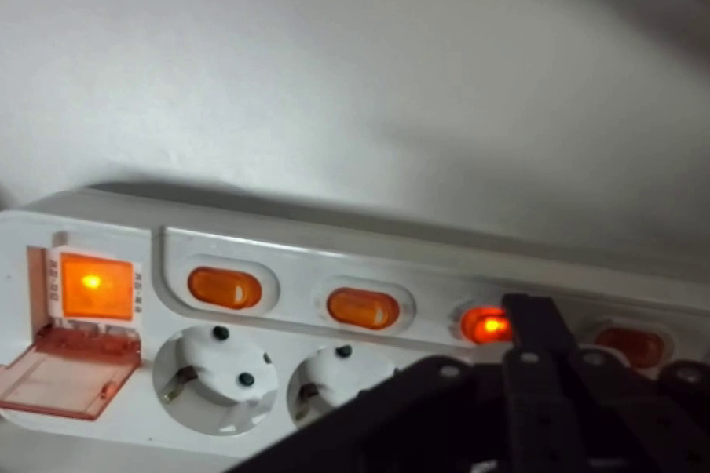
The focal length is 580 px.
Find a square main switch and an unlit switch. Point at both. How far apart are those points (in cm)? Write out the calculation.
Square main switch: at (97, 286), depth ≈ 17.6 cm
Unlit switch: at (634, 347), depth ≈ 18.3 cm
Difference in the image plane ≈ 16.8 cm
Depth difference = 18.3 - 17.6 = 0.7 cm
Distance = √(difference in the image plane² + depth difference²) = √(16.8² + 0.7²) = 16.8 cm
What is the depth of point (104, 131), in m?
0.195
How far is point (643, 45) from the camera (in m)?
0.186
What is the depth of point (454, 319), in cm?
18.0
